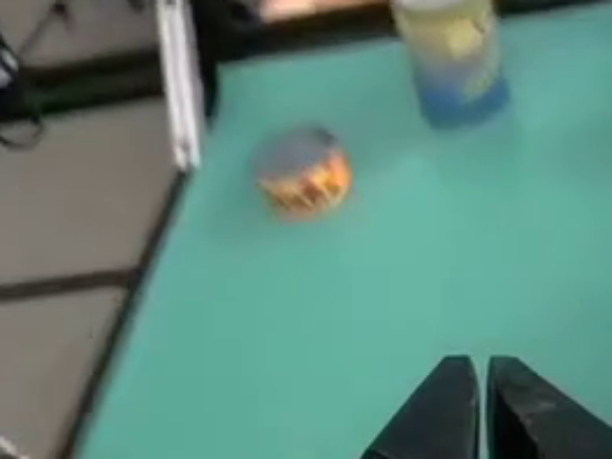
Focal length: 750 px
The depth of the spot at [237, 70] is 71.6 cm.
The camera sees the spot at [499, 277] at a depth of 42.7 cm.
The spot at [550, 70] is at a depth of 55.6 cm.
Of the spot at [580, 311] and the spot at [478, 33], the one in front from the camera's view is the spot at [580, 311].
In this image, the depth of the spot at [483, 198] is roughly 47.9 cm.
